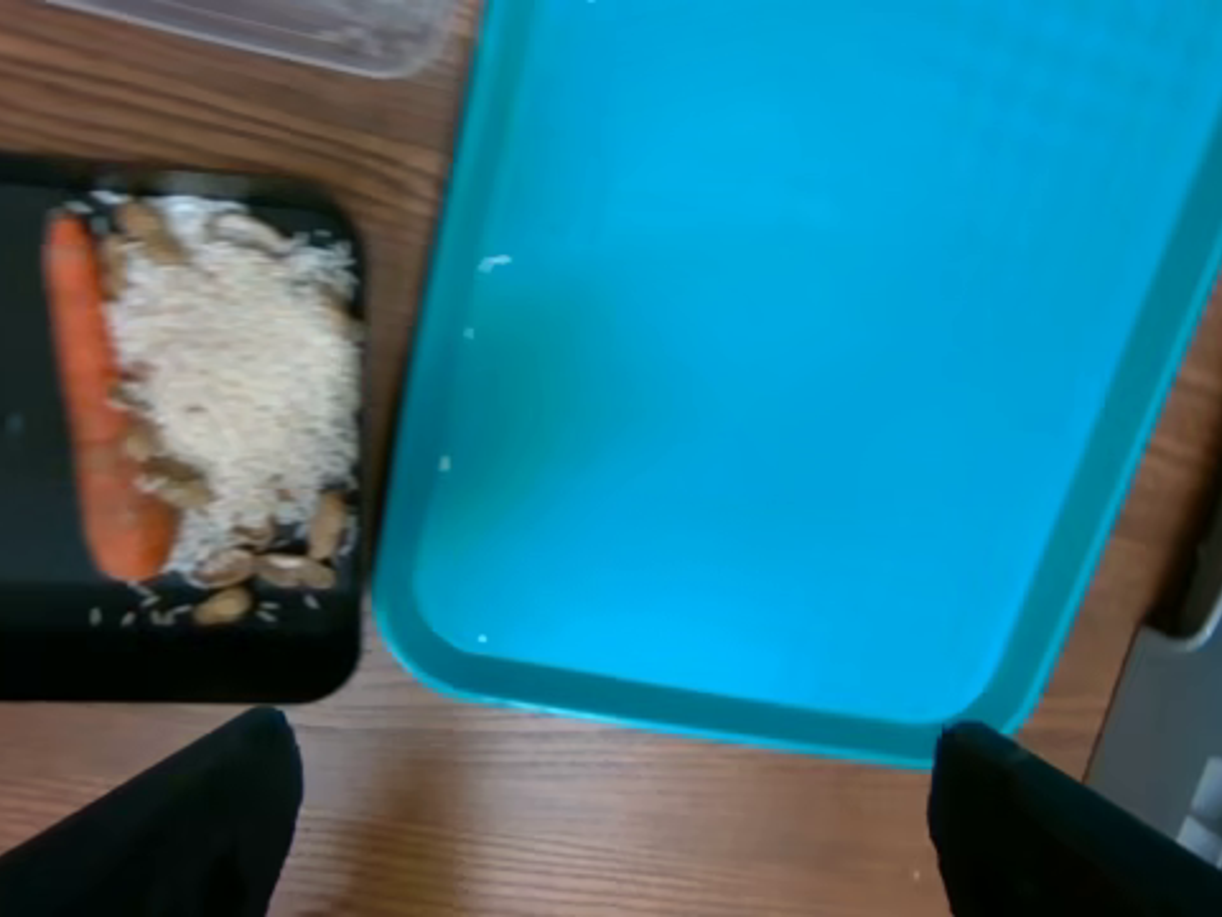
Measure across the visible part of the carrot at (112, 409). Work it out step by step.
True size ≈ 12.3 cm
Edge pixels: (84, 226), (139, 579)
Size in the image = √((139 - 84)² + (579 - 226)²) = 357 px
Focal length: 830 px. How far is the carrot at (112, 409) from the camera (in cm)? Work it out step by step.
Depth = focal length × true size / size in the image = 830 × 12.3 / 357 = 28.6 cm
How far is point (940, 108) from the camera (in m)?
0.315
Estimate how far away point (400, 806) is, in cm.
36.9
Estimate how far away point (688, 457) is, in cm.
33.9
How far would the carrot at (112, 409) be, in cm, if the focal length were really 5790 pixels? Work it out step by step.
Depth = focal length × true size / size in the image = 5790 × 12.3 / 357 = 199.5 cm
